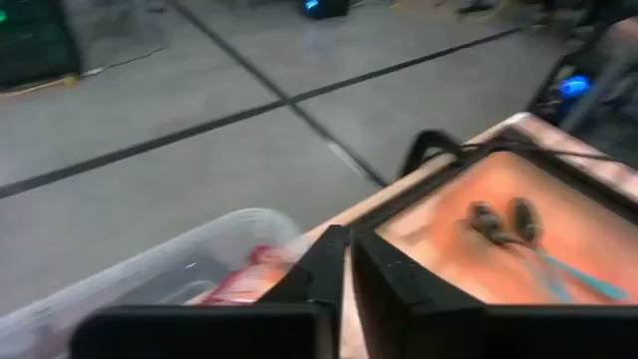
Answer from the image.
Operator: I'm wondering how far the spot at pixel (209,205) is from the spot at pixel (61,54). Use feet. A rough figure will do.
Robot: Looks like 5 feet.
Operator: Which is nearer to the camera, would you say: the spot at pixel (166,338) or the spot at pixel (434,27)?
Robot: Pretty sure it's the spot at pixel (166,338).
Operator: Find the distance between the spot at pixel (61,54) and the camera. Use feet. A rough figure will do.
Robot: Estimated at 7 feet.
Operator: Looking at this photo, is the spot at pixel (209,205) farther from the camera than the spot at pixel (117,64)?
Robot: No
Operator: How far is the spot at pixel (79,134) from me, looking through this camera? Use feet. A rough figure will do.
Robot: The depth is 6 feet.
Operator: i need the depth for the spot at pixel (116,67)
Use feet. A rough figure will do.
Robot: Close to 8 feet.
